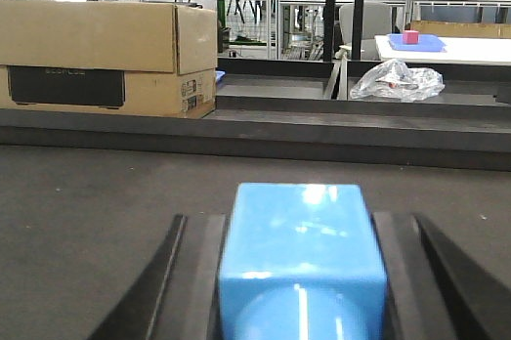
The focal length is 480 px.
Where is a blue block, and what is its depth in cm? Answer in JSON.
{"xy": [302, 266], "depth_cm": 8.6}
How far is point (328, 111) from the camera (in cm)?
112.5
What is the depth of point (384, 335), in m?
0.083
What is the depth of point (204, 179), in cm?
83.1
